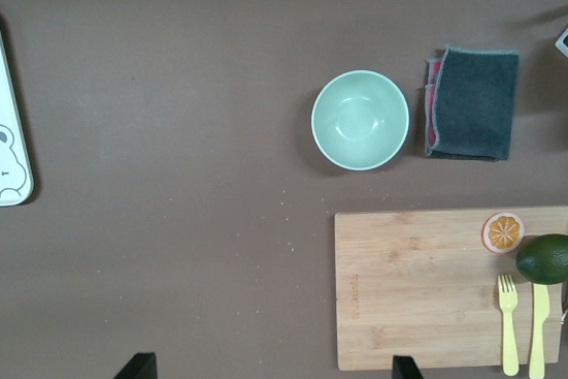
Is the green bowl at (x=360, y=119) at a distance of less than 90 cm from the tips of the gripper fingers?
yes

